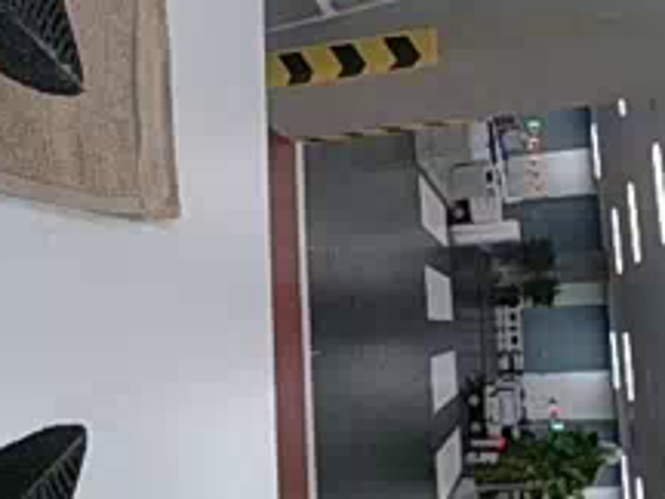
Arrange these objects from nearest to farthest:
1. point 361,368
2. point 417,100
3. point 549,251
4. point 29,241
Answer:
1. point 29,241
2. point 417,100
3. point 361,368
4. point 549,251

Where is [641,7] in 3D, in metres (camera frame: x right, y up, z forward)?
(0.946, 0.739, 2.015)

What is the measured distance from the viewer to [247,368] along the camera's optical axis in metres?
0.59

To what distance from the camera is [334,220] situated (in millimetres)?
3805

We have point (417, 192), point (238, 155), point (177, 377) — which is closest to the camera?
point (177, 377)

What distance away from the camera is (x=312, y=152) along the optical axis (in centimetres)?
352.6

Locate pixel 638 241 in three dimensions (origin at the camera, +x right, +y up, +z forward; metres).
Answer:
(4.362, 0.107, 9.379)

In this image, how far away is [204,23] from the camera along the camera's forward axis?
563 mm

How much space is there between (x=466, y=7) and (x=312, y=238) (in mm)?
1532

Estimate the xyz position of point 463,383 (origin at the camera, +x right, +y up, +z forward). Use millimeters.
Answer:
(1799, -1840, 9111)

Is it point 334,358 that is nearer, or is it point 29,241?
point 29,241

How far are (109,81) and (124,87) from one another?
0.02 meters

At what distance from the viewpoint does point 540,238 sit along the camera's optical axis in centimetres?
1012.2

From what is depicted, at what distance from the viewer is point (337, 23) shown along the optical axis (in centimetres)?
230.2

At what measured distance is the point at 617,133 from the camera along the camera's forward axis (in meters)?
9.31

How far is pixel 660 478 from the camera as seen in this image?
9.54m

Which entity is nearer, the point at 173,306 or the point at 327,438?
the point at 173,306

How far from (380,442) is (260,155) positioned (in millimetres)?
4056

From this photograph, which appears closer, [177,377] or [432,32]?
[177,377]

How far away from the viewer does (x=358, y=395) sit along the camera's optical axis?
403.6 centimetres

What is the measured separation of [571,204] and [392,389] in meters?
6.18

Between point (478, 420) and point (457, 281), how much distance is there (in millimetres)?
1987

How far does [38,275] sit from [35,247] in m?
0.01
